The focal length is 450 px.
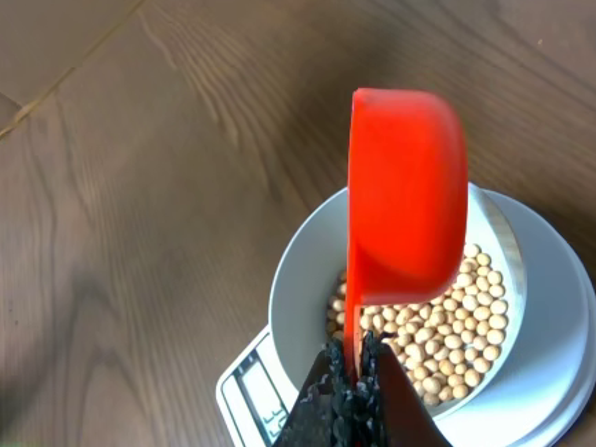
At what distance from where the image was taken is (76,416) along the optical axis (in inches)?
15.48

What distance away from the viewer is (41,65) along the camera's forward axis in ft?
2.62

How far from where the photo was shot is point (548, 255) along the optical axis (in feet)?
0.67

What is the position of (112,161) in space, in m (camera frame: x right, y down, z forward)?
(-0.226, -0.076, 0.573)

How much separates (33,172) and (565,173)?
696 mm

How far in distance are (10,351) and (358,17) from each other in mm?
498

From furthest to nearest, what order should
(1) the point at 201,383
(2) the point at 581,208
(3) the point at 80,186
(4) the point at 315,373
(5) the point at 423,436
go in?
(3) the point at 80,186 → (1) the point at 201,383 → (2) the point at 581,208 → (4) the point at 315,373 → (5) the point at 423,436

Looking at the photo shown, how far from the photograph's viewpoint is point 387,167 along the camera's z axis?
0.332 feet

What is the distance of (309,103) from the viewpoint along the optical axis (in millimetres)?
419

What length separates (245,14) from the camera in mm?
573

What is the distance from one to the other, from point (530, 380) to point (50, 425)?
398 millimetres

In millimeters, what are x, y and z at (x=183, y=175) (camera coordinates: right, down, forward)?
(-116, -50, 475)

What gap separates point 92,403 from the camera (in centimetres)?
38.9

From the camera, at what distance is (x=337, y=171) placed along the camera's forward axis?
359 mm

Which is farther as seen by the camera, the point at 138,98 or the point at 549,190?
the point at 138,98

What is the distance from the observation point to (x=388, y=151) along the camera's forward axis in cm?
10.2

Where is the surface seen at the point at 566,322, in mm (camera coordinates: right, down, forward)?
(119, 44, 186)

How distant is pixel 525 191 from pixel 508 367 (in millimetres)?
122

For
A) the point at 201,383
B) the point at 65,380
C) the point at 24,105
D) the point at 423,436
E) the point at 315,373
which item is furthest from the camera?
the point at 24,105

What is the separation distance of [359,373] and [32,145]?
2.625 ft

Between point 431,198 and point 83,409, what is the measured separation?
1.297 feet

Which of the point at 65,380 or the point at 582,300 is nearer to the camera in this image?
the point at 582,300

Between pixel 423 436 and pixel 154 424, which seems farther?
pixel 154 424
